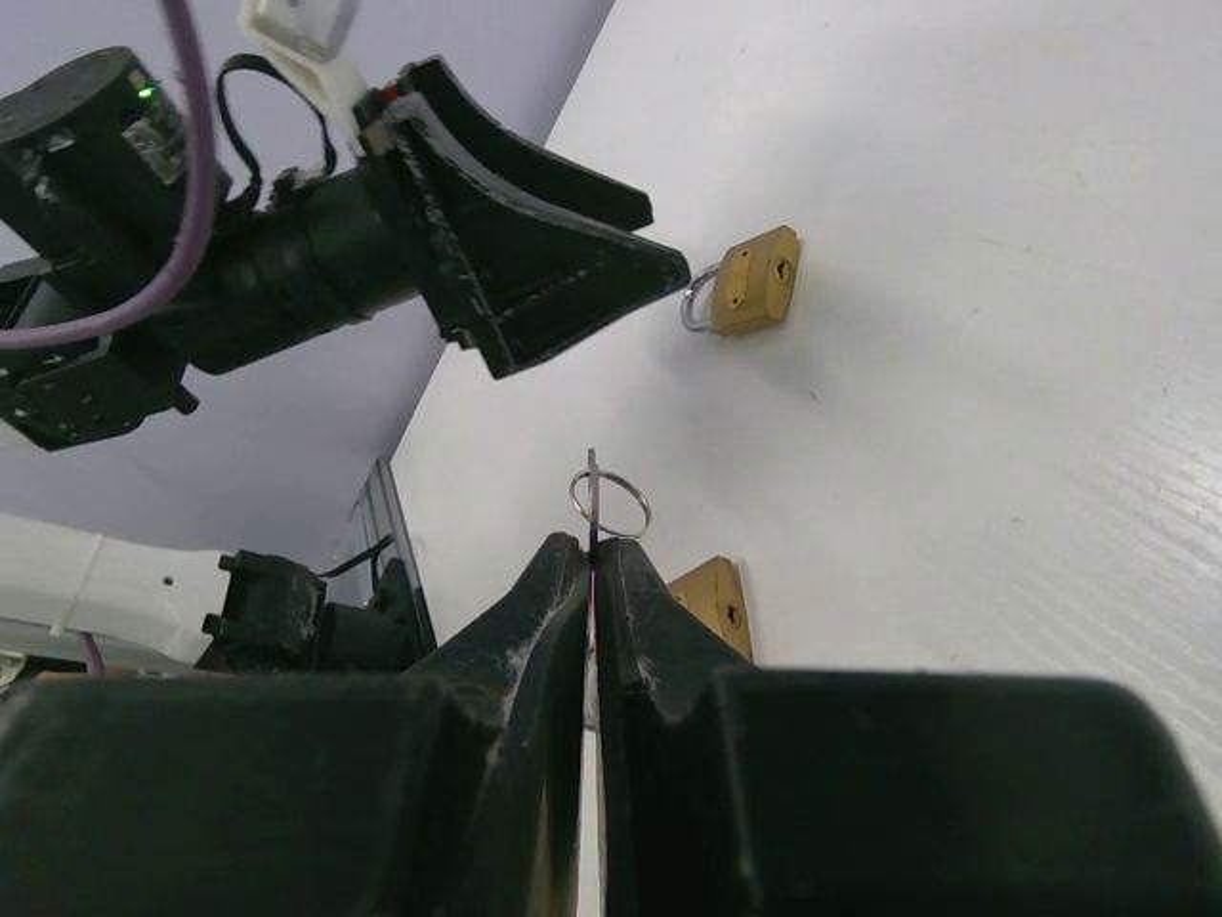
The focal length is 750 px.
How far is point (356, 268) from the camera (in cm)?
28.8
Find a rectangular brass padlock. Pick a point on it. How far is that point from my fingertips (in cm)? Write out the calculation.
Where the fingertips would meet: pixel (593, 547), depth ≈ 14.9 cm
Rectangular brass padlock: pixel (753, 291), depth ≈ 35.4 cm
Ahead = object depth - fingertip depth = 35.4 - 14.9 = 20.5 cm
Right of the fingertips ≈ 7.2 cm
Down from the fingertips ≈ -9.5 cm
Straight-line distance = sqrt(ahead^2 + right^2 + down^2) = sqrt(20.5^2 + 7.2^2 + (-9.5)^2) = 23.7 cm
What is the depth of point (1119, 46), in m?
0.255
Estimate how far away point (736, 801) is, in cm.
3.1
